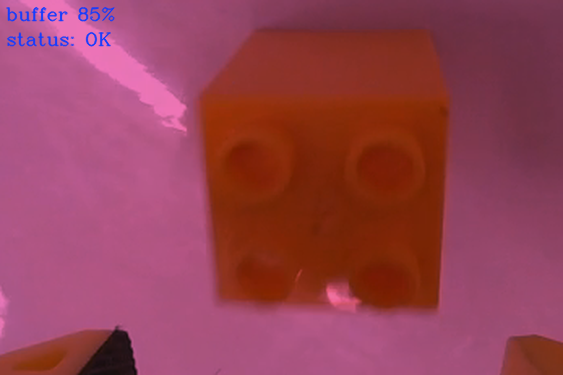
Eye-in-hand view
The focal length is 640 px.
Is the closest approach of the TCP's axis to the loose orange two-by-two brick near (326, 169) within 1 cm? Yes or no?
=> No
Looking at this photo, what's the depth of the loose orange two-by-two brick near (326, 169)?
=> The loose orange two-by-two brick near (326, 169) lies at roughly 8.0 cm from the camera.
